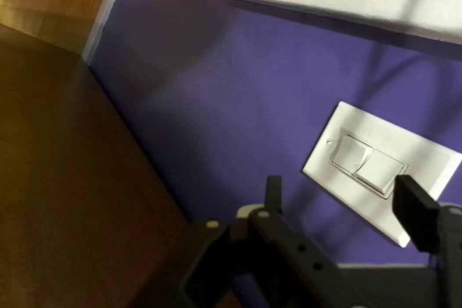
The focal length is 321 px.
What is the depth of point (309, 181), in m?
0.315
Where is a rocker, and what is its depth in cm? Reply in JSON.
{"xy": [380, 171], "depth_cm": 25.7}
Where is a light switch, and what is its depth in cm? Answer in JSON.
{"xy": [417, 148], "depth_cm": 24.2}
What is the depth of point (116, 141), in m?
0.581
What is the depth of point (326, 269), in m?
0.087
